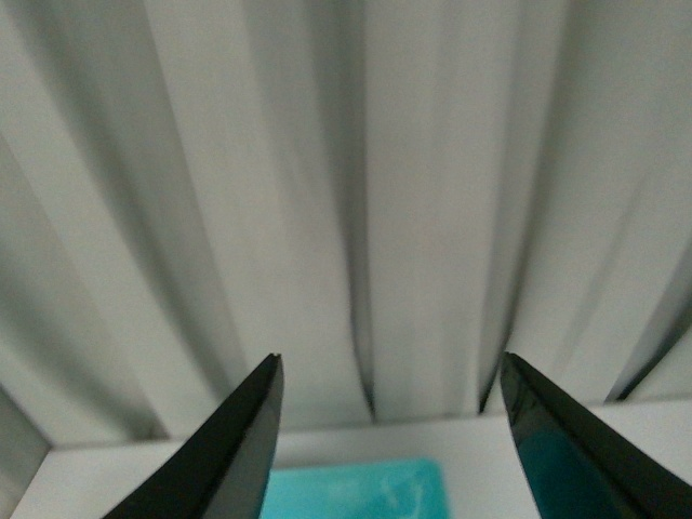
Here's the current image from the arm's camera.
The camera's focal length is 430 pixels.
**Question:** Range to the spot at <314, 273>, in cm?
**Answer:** 33.1 centimetres

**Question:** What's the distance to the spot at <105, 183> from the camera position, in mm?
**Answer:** 283 millimetres

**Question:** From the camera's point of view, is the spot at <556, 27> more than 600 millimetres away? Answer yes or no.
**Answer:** No

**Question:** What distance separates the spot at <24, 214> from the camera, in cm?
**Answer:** 32.2 centimetres

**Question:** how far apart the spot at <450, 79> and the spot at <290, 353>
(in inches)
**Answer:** 10.1 inches

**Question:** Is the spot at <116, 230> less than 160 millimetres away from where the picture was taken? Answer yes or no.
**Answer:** No

